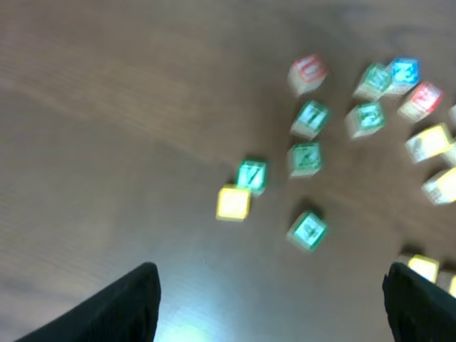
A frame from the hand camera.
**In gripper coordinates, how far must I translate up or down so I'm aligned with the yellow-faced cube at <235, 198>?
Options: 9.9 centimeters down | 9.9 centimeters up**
9.9 centimeters down

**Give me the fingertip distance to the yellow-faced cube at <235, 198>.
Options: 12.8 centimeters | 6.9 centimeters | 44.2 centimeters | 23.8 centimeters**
23.8 centimeters

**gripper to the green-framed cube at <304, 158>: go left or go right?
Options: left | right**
right

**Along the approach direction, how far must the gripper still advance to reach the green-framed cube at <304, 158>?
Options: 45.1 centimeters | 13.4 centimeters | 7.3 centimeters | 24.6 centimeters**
24.6 centimeters

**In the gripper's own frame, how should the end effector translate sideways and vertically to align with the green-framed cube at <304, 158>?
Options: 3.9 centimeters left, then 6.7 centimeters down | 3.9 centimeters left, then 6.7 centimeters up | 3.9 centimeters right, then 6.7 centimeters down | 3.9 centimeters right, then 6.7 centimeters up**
3.9 centimeters right, then 6.7 centimeters down

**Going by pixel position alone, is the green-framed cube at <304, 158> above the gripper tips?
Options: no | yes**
yes

